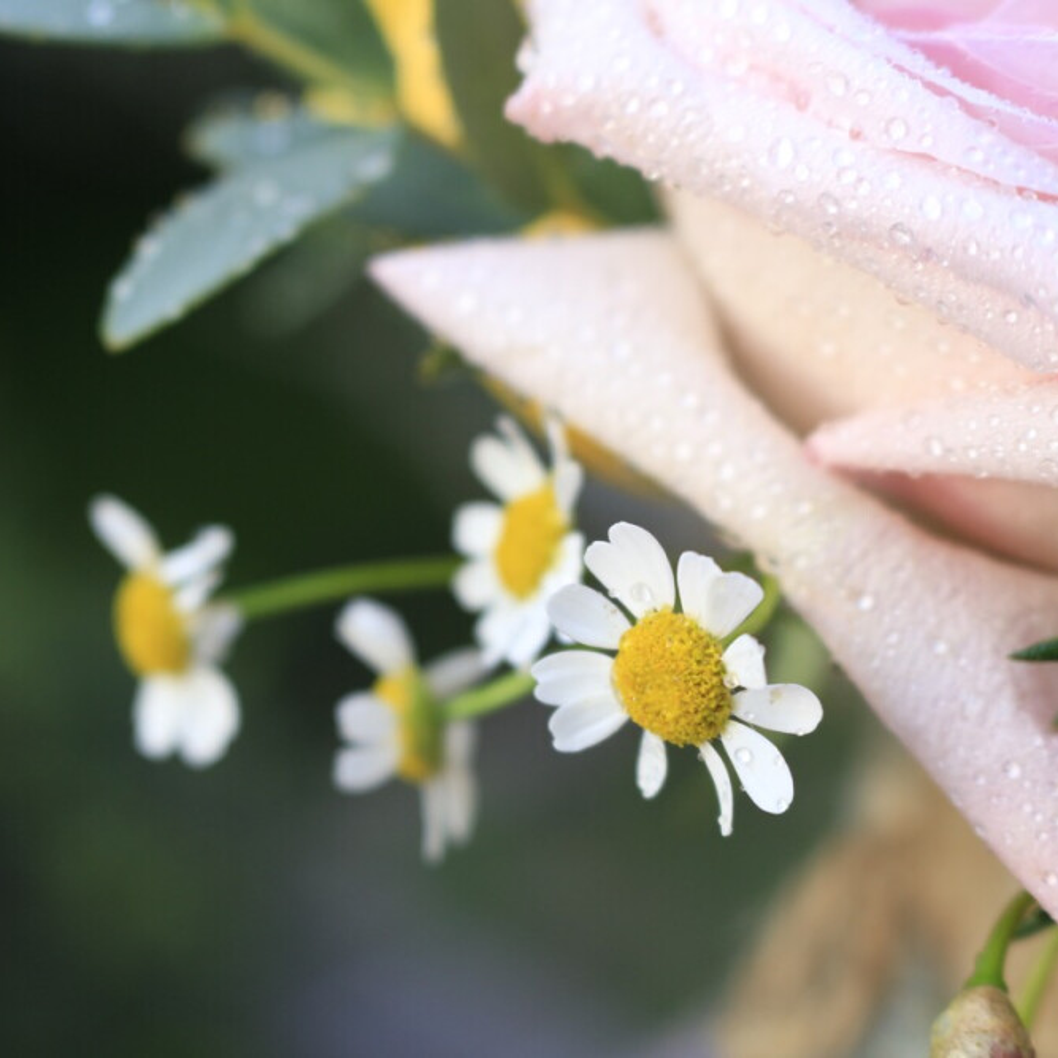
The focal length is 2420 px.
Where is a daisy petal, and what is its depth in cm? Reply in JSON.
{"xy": [208, 717], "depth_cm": 17.2}
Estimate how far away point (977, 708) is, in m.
0.13
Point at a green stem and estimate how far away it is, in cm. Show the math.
Position in the image: (343, 584)
Opposite edges: (222, 600), (457, 565)
Apparent size = √((457 − 222)² + (600 − 565)²) = 238 px
Physical size ≈ 1.6 cm
Distance = focal length × physical size ÷ apparent size = 2420 × 1.6 ÷ 238 = 16.3 cm
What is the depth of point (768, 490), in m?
0.14
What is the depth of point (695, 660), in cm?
13.0
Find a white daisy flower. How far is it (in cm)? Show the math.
Position in the image: (671, 671)
Opposite edges: (570, 586), (792, 789)
Apparent size = √((792 − 570)² + (789 − 586)²) = 301 px
Physical size ≈ 1.6 cm
Distance = focal length × physical size ÷ apparent size = 2420 × 1.6 ÷ 301 = 12.9 cm
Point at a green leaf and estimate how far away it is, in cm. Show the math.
Position in the image: (238, 226)
Opposite edges: (102, 324), (397, 130)
Apparent size = √((397 − 102)² + (324 − 130)²) = 353 px
Physical size ≈ 2.4 cm
Distance = focal length × physical size ÷ apparent size = 2420 × 2.4 ÷ 353 = 16.5 cm
